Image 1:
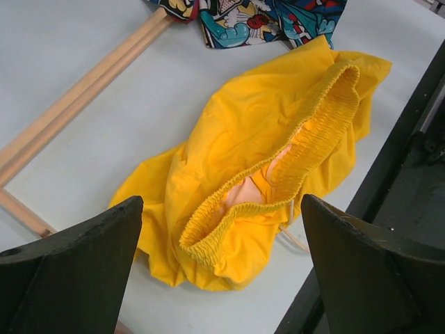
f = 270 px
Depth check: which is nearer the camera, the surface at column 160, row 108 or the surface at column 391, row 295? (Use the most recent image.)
The surface at column 391, row 295.
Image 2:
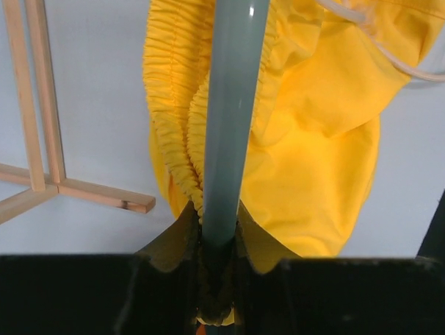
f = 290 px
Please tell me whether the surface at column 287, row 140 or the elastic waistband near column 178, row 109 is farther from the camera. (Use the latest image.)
The surface at column 287, row 140.
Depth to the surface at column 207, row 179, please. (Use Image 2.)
9.0 cm.
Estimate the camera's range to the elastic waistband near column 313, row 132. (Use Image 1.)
39.5 cm.
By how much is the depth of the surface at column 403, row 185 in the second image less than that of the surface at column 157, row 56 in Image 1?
19.8 cm.
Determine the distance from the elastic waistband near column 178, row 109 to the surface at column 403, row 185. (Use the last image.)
23.3 cm.
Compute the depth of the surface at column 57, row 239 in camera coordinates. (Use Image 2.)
42.2 cm.
